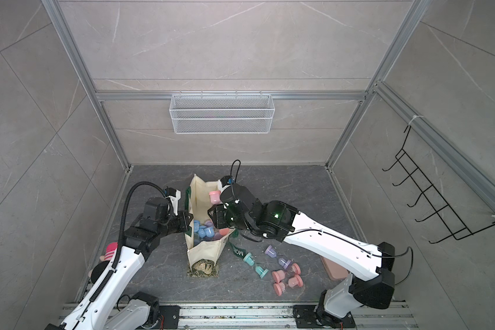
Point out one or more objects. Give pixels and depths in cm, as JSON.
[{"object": "aluminium base rail", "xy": [301, 320], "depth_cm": 74.3}]
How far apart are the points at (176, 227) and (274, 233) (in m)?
0.33
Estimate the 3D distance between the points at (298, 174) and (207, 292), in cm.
78.3
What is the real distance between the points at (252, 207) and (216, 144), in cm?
72.4
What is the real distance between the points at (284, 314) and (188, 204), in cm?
52.6
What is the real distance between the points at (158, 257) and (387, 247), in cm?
77.5
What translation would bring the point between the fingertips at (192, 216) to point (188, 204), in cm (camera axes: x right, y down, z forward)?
-2.3, -3.7, 4.6
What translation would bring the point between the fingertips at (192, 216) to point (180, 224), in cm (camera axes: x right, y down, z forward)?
-2.8, 1.2, -9.9
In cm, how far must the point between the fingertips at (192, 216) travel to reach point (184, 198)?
10.5
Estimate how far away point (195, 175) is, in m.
0.87
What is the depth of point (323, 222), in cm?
99.9
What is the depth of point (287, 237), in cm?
46.4
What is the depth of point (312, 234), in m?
0.45
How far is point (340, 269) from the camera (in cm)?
83.9
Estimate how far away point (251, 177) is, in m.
1.17
